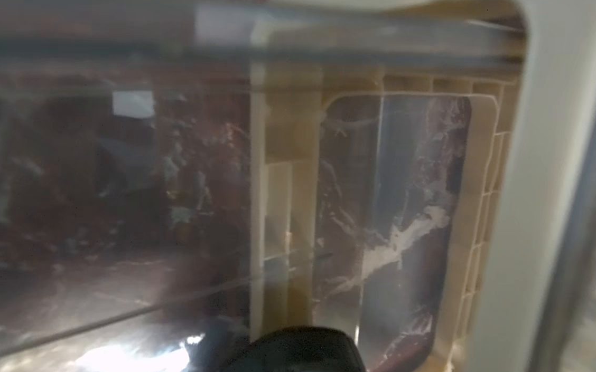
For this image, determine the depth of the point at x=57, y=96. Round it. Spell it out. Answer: Eight centimetres
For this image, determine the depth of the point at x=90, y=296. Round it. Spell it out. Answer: Ten centimetres
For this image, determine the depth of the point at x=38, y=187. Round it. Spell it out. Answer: Nine centimetres
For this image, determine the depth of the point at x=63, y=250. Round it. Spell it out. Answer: Nine centimetres
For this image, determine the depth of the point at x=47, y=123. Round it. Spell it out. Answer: Eight centimetres
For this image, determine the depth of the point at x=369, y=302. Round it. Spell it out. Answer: Eighteen centimetres
